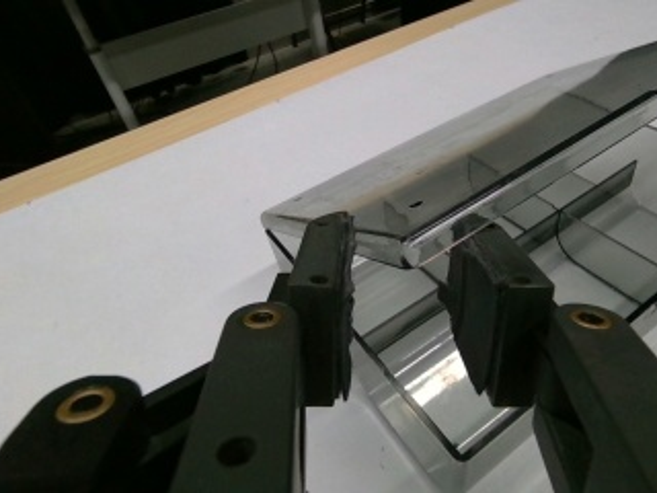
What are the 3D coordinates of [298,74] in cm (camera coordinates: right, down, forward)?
(-3.0, -18.0, 47.3)

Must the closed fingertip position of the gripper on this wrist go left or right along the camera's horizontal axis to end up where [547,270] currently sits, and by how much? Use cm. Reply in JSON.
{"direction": "right", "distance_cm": 8.7}

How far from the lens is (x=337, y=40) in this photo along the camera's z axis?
6.868 feet

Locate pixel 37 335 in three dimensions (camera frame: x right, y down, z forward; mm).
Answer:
(-145, 45, 237)

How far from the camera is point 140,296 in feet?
0.800

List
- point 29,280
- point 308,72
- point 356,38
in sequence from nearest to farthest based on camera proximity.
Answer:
point 29,280 → point 308,72 → point 356,38

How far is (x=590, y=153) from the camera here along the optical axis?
100 mm

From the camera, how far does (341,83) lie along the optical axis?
1.288 feet

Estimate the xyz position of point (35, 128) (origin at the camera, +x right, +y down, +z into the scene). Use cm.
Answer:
(-80.6, -32.8, 130.9)

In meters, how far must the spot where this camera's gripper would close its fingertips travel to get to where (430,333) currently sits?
0.093

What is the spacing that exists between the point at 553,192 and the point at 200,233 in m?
0.209

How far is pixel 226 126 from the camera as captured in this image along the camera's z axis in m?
0.369

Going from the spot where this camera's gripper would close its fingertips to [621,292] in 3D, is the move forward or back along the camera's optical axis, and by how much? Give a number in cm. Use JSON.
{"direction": "forward", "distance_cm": 8.0}

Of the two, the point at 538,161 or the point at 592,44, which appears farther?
the point at 592,44

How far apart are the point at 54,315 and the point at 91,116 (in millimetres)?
1887

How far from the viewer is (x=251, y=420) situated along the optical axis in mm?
55

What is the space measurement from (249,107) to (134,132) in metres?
0.108

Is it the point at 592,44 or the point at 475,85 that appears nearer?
the point at 475,85

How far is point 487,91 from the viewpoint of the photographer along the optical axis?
0.345 metres

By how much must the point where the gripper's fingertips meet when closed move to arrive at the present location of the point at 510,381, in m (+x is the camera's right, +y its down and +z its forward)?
(0.012, 0.016, -0.035)

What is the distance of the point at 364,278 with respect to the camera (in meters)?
0.224

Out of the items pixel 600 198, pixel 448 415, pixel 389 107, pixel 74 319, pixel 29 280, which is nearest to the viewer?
pixel 448 415

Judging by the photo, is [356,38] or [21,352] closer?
[21,352]

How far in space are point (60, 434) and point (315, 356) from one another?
0.038m

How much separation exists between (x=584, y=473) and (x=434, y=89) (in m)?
0.347

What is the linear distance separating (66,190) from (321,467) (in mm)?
279

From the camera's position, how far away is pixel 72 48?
1705 mm
